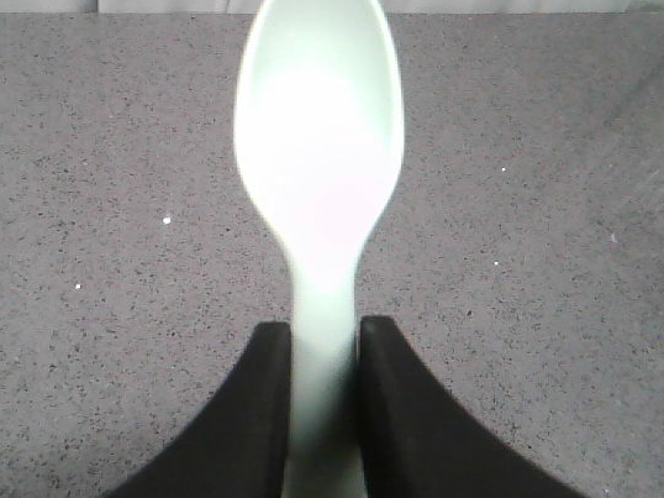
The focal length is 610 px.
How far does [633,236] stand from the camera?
2.034ft

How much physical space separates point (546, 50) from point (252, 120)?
730 millimetres

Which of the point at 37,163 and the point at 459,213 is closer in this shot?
the point at 37,163

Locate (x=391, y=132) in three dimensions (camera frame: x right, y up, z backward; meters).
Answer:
(0.015, 0.029, -0.154)

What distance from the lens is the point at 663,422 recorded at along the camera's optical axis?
51.2cm

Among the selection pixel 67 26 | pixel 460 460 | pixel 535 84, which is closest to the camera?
pixel 460 460

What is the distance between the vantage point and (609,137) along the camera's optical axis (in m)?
0.707

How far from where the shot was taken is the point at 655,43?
2.823ft

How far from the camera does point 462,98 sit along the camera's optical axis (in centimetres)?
67.7

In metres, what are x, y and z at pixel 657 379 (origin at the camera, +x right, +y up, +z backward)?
(0.272, -0.109, -0.532)

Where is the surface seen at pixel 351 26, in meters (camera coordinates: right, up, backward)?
(0.005, 0.056, -0.152)

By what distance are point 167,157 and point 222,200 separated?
0.209 feet

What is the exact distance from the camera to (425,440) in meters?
0.079

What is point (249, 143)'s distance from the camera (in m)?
0.147

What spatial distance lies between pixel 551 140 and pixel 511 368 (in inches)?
11.53

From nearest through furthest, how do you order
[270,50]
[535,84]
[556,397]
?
1. [270,50]
2. [556,397]
3. [535,84]

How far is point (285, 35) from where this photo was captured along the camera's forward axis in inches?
5.96

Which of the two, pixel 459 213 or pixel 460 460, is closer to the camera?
pixel 460 460

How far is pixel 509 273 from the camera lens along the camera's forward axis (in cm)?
55.4

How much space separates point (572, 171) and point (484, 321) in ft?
0.767

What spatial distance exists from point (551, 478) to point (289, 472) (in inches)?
2.50

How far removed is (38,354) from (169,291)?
0.095m
